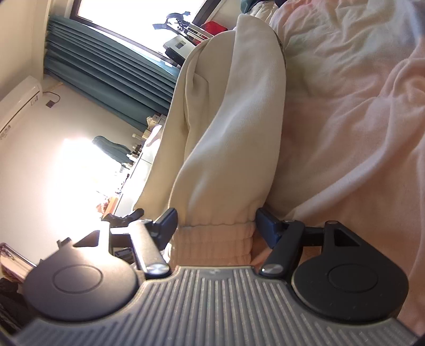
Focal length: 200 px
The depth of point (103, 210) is 128.3 cm.
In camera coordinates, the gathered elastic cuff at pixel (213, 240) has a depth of 13.4 cm.
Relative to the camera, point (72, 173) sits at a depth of 147.3 cm.
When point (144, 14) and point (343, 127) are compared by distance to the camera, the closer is point (343, 127).
